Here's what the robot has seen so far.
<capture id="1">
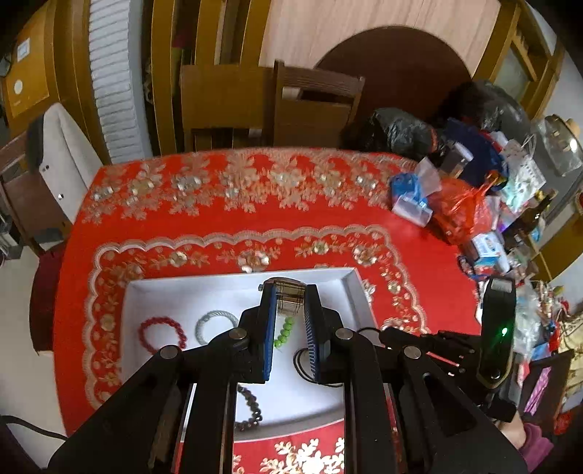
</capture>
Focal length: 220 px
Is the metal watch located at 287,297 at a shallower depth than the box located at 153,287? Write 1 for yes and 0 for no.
1
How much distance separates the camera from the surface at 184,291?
Roughly 288 millimeters
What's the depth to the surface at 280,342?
Roughly 275 millimeters
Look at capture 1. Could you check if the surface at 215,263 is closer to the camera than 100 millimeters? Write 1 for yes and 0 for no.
0
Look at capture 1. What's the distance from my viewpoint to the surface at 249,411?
Roughly 213 millimeters
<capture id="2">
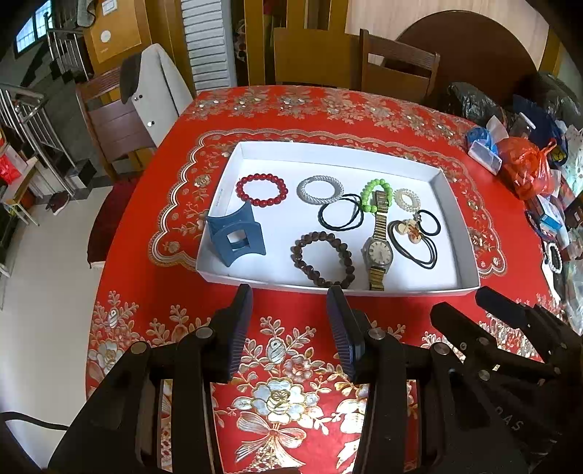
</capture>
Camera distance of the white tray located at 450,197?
Roughly 281 millimeters
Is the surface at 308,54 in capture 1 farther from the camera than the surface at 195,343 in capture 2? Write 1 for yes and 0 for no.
1
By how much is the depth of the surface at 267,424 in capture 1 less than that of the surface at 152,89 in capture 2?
344 millimeters
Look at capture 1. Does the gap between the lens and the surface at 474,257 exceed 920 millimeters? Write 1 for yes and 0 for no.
0
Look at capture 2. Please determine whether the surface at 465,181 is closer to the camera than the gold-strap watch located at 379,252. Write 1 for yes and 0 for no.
0
